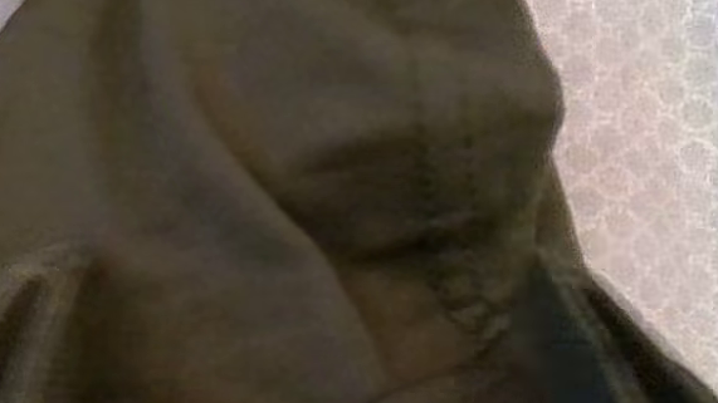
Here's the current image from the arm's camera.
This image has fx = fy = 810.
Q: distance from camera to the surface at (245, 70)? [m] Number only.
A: 0.127
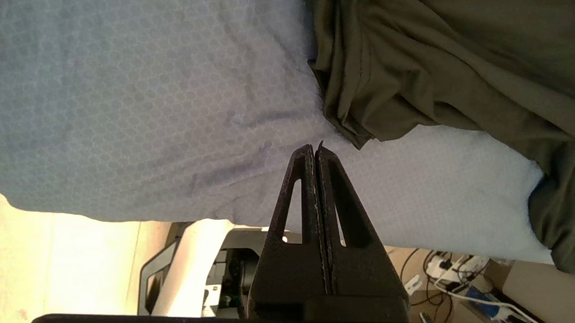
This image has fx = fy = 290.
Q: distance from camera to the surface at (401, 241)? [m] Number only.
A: 0.382
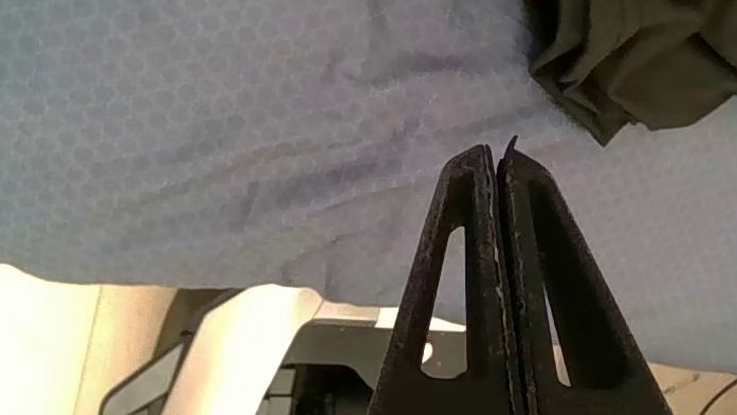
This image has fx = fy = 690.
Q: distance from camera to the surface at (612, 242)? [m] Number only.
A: 0.326
